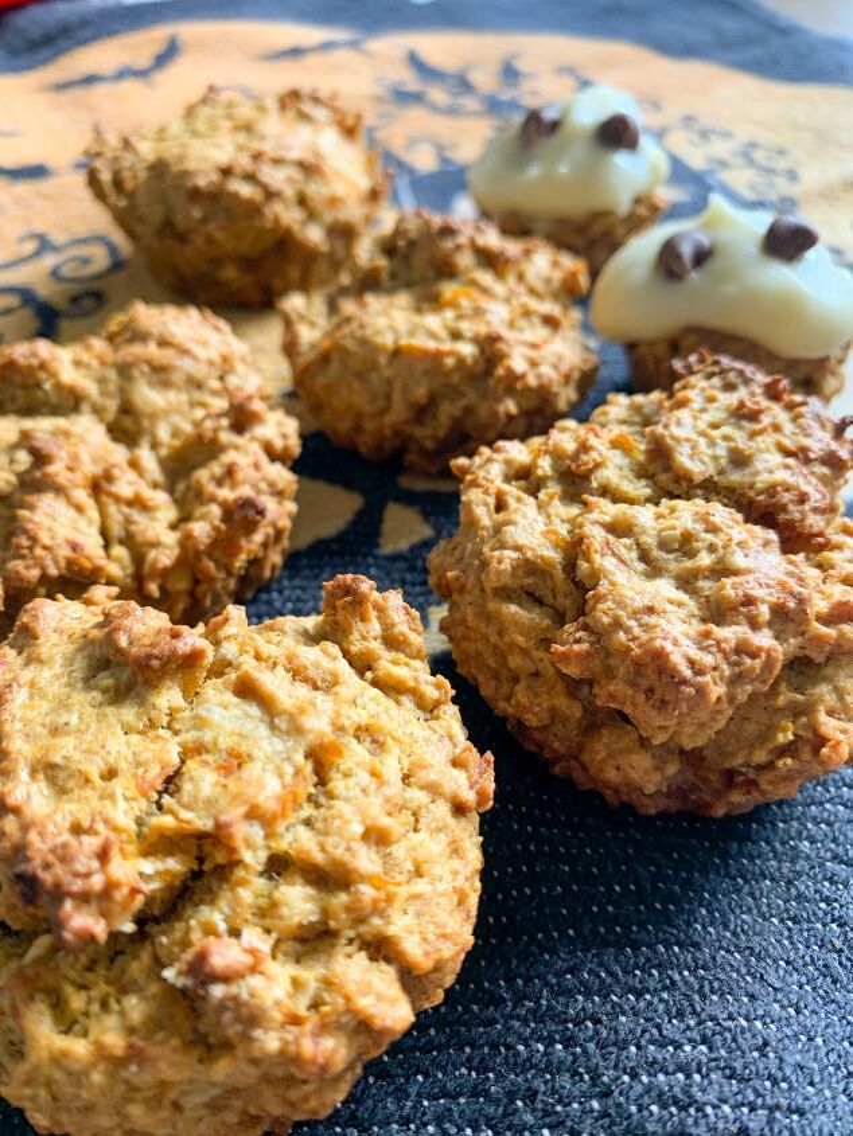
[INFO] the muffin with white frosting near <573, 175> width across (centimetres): 5.0
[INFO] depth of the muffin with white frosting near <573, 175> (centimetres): 40.8
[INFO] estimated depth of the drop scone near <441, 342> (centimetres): 35.7
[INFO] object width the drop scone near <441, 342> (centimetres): 6.5
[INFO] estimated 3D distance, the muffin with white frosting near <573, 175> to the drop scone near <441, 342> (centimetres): 7.7
